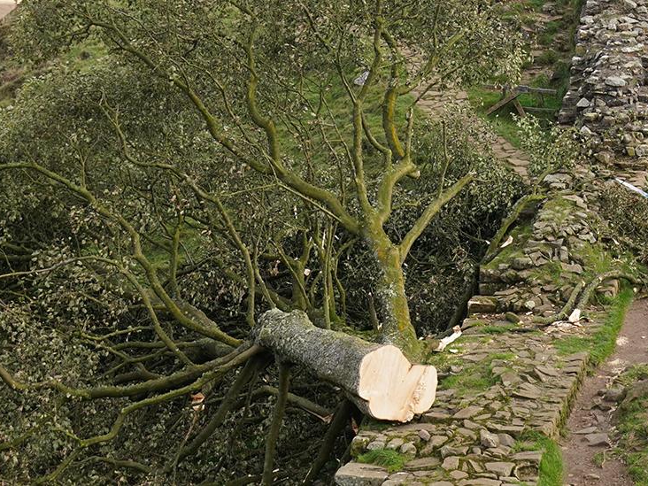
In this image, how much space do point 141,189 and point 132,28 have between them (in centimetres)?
272

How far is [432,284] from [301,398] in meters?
3.90

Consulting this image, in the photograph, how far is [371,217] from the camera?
41.8 feet

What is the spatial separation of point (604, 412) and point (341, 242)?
6.73m

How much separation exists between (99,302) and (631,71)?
39.9 ft

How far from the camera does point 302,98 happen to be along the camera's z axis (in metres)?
15.3

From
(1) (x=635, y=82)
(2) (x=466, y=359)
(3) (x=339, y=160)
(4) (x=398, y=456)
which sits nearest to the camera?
(4) (x=398, y=456)

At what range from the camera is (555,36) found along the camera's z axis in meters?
24.4

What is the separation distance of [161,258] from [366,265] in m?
6.80

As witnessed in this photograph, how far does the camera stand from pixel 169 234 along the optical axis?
13.9m

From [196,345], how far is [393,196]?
4.49 meters

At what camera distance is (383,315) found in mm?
11744

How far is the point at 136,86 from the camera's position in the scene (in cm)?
1558

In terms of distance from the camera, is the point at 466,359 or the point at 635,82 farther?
the point at 635,82

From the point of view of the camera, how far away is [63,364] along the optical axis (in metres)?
11.7

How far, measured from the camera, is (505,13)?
2588 cm

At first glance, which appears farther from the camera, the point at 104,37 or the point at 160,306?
the point at 104,37

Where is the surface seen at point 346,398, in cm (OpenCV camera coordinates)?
(27, 185, 1050)

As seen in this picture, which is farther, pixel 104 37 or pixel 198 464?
pixel 104 37

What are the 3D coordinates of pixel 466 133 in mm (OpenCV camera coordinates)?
(2701, -2074, 16697)

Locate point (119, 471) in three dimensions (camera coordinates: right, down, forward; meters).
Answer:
(-2.74, 3.07, 11.97)

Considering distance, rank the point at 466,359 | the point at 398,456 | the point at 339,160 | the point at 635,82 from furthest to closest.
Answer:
the point at 635,82, the point at 339,160, the point at 466,359, the point at 398,456

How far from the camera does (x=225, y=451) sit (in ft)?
39.8
